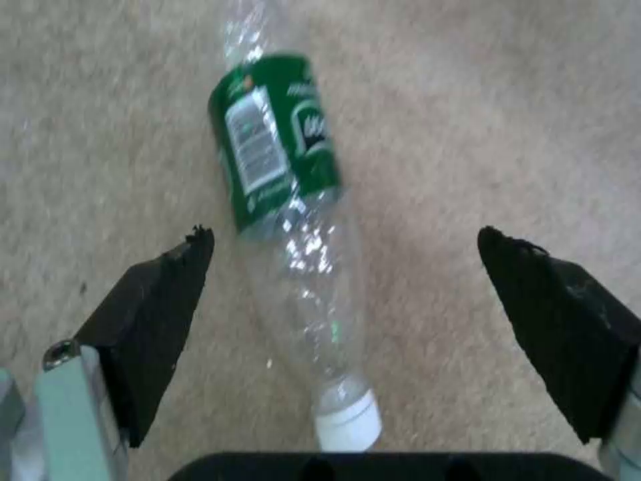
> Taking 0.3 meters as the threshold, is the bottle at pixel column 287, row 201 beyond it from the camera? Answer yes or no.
No
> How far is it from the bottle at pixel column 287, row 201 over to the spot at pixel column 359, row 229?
Around 0.079 meters
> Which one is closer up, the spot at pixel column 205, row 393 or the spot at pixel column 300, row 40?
The spot at pixel column 205, row 393
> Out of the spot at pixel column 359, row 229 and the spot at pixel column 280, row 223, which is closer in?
The spot at pixel column 280, row 223
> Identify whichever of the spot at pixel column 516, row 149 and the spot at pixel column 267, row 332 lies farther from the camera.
The spot at pixel column 516, row 149
